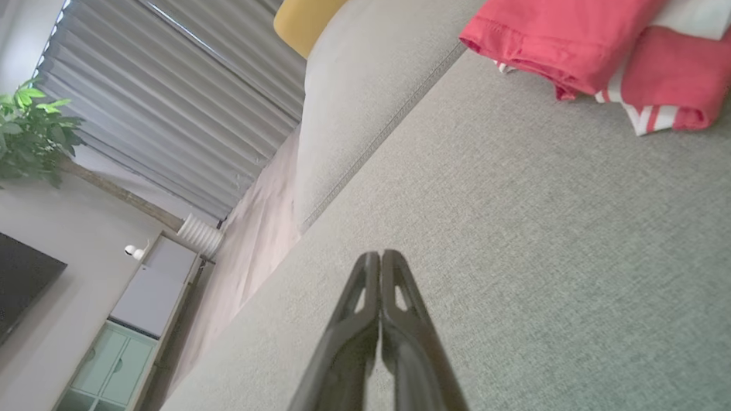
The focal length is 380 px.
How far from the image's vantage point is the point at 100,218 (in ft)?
10.467

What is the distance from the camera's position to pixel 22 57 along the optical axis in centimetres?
336.4

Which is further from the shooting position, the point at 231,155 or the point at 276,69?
the point at 231,155

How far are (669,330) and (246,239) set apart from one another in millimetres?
2812

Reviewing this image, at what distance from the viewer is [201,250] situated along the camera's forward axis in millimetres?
3291

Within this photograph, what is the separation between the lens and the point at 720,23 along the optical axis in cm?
14.6

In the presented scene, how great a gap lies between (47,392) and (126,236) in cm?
143.8

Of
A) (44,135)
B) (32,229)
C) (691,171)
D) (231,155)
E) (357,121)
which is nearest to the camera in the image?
(691,171)

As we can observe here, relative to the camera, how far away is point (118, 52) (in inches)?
137.40

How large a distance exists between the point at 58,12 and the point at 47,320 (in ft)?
8.393

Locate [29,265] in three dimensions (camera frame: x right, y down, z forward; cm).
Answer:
(-217.3, 38.9, 243.8)

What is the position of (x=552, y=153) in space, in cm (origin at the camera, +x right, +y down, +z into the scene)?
(10.5, -2.9, 21.2)

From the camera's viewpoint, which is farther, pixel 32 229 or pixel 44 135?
pixel 44 135

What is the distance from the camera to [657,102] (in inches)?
6.30

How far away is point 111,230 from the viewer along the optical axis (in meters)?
3.174

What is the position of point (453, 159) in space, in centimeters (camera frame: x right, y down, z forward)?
(6.6, -3.5, 28.6)

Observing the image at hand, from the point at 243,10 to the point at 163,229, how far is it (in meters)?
2.000

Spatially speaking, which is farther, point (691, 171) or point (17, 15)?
point (17, 15)

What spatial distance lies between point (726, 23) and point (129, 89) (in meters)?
4.326

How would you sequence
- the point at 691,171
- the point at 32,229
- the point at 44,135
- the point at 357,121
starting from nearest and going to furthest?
the point at 691,171, the point at 357,121, the point at 32,229, the point at 44,135

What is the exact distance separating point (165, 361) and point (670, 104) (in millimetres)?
3182

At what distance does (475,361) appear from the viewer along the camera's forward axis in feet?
0.582

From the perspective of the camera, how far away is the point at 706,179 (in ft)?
0.470
